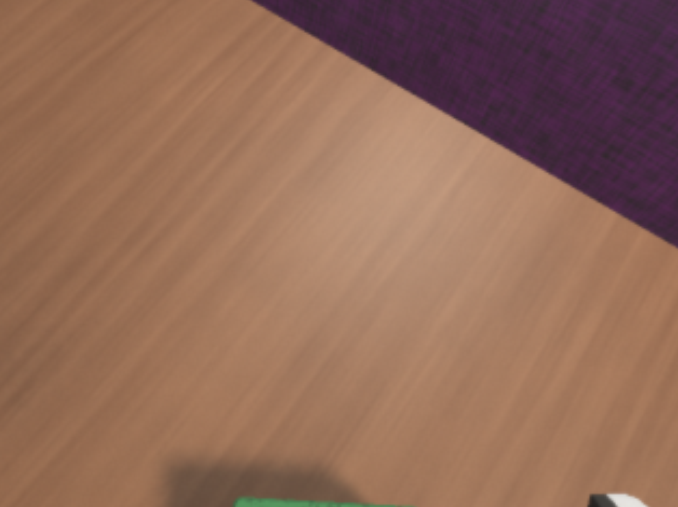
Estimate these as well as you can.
The surface at (260, 387) and the surface at (106, 96): which one is nearer to the camera? -> the surface at (260, 387)
Which is the closer of the two, the surface at (603, 262) or the surface at (171, 337)? -> the surface at (171, 337)
Tell me how far into the scene the surface at (327, 285) sits, measured from the camera. (Unit: millimeters) A rough figure will do. -> 319 mm
